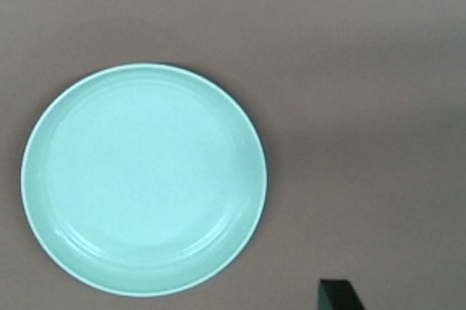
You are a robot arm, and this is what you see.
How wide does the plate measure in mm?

200 millimeters

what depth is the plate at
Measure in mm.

526 millimeters

